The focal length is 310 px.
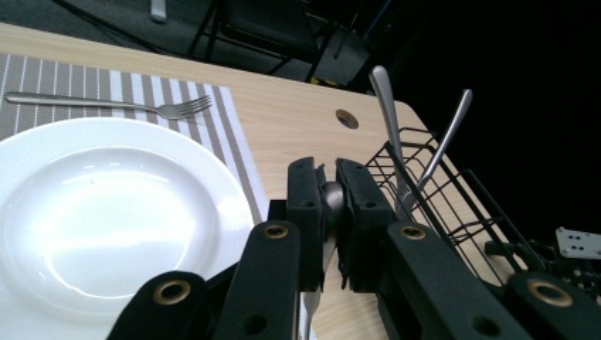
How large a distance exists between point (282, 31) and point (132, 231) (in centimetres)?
102.7

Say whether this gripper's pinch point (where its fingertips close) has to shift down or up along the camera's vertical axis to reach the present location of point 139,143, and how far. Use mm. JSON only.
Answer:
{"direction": "up", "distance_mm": 32}

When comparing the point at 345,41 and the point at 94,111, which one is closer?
the point at 94,111

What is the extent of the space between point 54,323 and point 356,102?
21.52 inches

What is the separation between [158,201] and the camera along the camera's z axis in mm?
287

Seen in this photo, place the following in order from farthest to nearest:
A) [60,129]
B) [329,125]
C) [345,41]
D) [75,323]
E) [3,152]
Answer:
[345,41], [329,125], [60,129], [3,152], [75,323]

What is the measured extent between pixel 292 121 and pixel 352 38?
2404 mm

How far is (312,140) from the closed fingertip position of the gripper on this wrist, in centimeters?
35.8

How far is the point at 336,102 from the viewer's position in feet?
1.884

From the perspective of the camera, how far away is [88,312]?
21.0 centimetres

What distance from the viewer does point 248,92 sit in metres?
0.466

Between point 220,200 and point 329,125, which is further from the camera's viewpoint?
point 329,125

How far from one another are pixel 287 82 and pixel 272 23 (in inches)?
27.96

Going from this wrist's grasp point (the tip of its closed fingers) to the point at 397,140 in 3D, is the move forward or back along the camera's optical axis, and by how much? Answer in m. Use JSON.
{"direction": "forward", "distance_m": 0.182}

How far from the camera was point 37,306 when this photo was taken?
7.67 inches

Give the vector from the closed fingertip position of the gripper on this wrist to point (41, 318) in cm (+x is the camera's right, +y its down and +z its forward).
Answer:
(-17.0, 8.4, 7.5)

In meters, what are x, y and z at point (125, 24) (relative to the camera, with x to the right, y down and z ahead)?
(-0.828, -0.687, 1.441)

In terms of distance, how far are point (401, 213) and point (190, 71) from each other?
340mm

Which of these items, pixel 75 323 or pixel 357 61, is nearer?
pixel 75 323

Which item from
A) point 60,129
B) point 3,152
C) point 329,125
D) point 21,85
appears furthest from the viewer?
point 329,125

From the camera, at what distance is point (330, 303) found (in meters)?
0.314

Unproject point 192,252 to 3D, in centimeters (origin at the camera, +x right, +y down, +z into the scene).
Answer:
(-9.6, 7.3, 27.0)

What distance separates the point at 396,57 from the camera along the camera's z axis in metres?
1.653

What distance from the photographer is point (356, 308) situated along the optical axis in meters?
0.325

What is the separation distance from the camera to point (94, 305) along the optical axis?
0.712 ft

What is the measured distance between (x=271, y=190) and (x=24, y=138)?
0.228m

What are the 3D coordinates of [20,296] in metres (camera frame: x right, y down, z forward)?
(-0.176, 0.080, 0.193)
